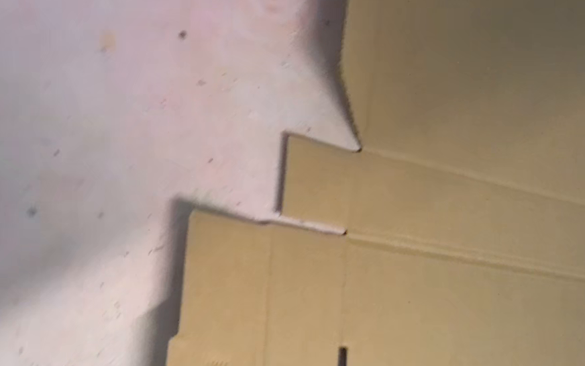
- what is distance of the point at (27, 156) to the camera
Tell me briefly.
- The camera is 16.2 cm from the point at (27, 156).
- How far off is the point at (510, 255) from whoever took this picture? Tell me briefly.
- That's 28.5 cm.
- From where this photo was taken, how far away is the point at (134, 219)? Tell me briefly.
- 18.0 cm from the camera.
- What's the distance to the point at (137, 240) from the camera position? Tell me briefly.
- 18.0 cm, roughly.
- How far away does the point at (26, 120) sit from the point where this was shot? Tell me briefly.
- About 16.4 cm from the camera.
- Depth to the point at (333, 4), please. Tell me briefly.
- 24.5 cm or so.
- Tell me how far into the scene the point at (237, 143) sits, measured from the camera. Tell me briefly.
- Its depth is about 20.9 cm.
